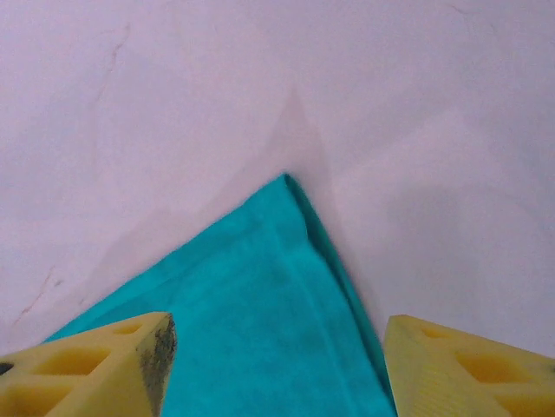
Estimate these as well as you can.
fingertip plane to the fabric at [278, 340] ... 49 millimetres.
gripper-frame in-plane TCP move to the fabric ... Left by 0 millimetres and down by 59 millimetres.
